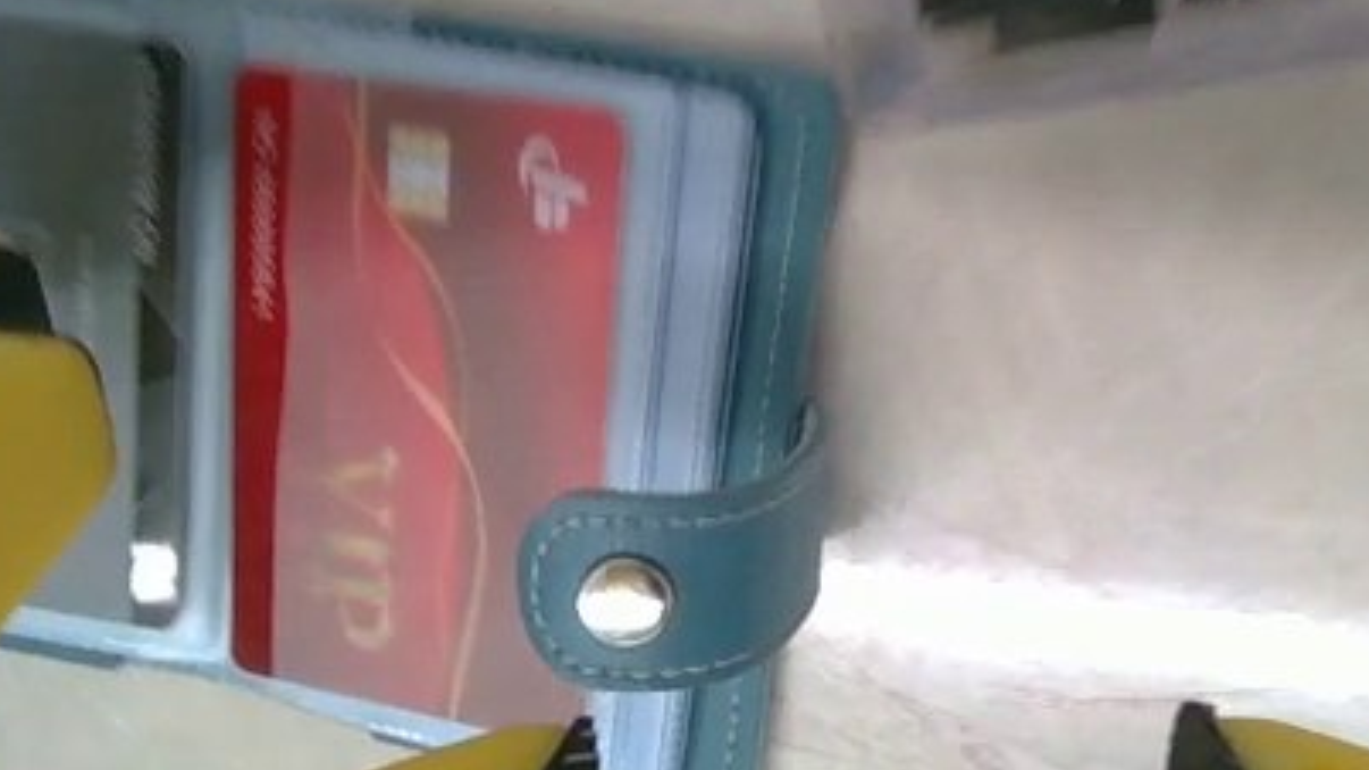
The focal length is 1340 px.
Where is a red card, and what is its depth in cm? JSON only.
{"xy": [427, 233], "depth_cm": 17.0}
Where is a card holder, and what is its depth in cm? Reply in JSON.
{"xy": [723, 546], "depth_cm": 14.3}
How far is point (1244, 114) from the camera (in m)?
0.152
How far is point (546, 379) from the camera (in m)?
0.170
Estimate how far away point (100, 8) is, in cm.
18.4
